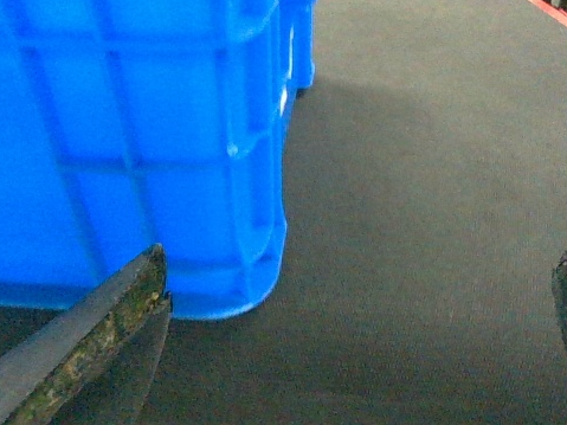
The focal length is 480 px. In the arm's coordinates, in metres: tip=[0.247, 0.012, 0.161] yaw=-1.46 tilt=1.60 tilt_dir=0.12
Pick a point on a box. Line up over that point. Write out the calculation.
Box: at (110, 83)
Where the gripper would land: below the picture
Gap right in the picture ≈ -0.080 m
Gap up in the picture ≈ 0.070 m
Picture right, in the arm's axes = (cos(yaw), sin(yaw)) = (cos(-1.46), sin(-1.46)) = (0.111, -0.994)
Picture up, in the arm's axes = (-sin(yaw), cos(yaw)) = (0.994, 0.111)
Move = gap right · picture right + gap up · picture up = -0.080 · (0.111, -0.994) + 0.070 · (0.994, 0.111) = (0.061, 0.087) m
Goal = tip + move = (0.247, 0.012) + (0.061, 0.087) = (0.308, 0.099) m
Distance to move = √(0.061² + 0.087²) = 0.106 m
Lined up to begin with (within 0.02 m)? 0.106 ≥ 0.02, so no
